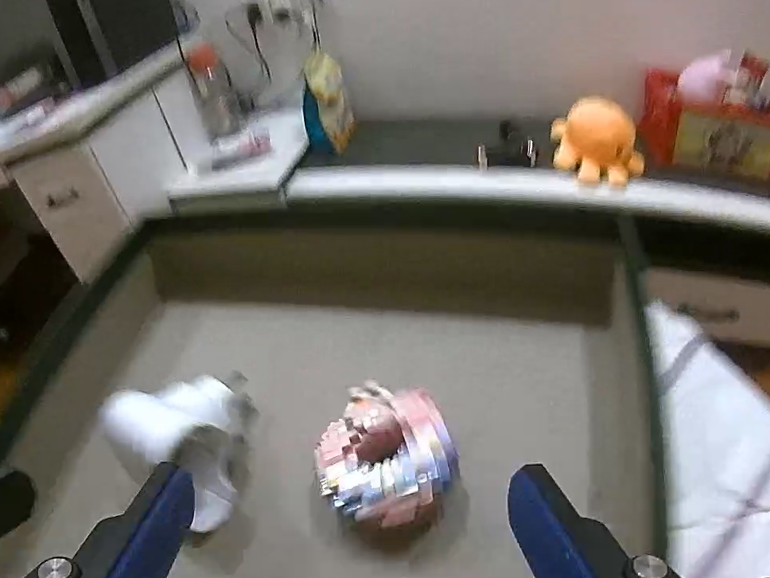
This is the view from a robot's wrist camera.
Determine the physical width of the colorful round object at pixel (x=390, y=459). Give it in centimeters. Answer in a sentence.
The colorful round object at pixel (x=390, y=459) has a width of 5.1 cm.

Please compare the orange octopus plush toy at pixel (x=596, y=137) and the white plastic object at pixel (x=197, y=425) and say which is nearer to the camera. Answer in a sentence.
Looking at the orange octopus plush toy at pixel (x=596, y=137) and the white plastic object at pixel (x=197, y=425), the camera sits closer to the white plastic object.

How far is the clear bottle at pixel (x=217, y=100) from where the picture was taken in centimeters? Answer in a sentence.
The distance between the camera and the clear bottle at pixel (x=217, y=100) comes out to 110.3 cm.

